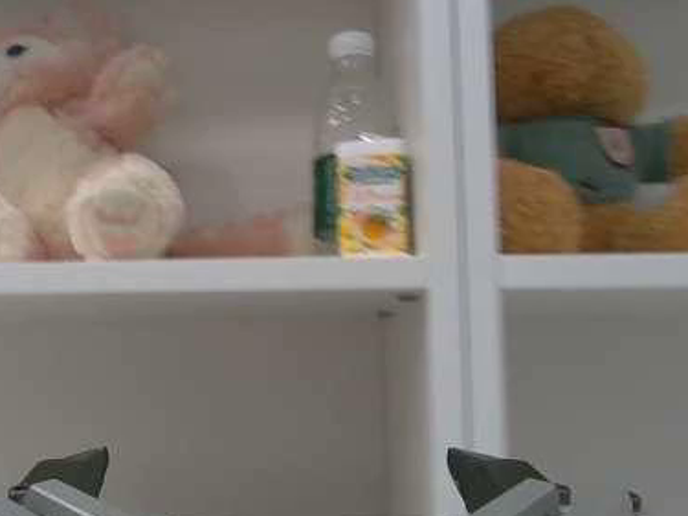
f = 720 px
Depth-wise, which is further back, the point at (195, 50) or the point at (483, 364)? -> point at (195, 50)
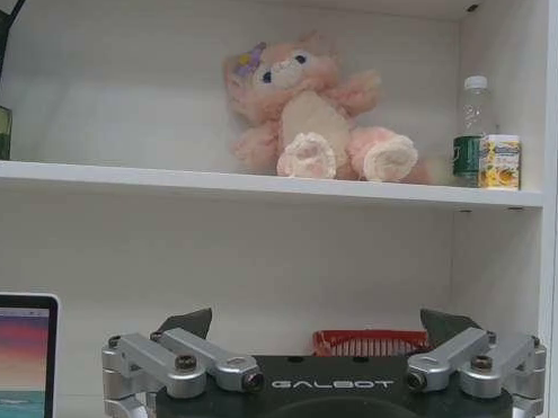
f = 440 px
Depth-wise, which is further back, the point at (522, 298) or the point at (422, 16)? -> point at (422, 16)
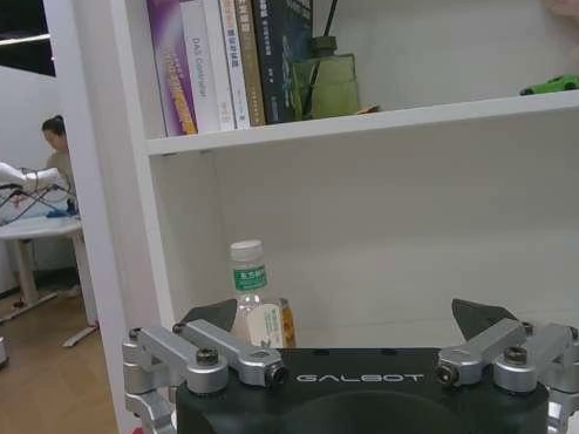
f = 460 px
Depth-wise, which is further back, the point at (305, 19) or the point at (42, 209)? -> point at (42, 209)
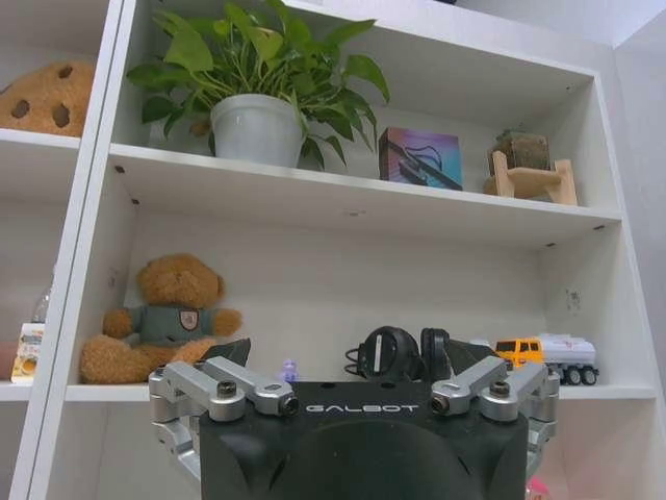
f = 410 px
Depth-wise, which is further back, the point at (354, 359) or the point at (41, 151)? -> point at (354, 359)
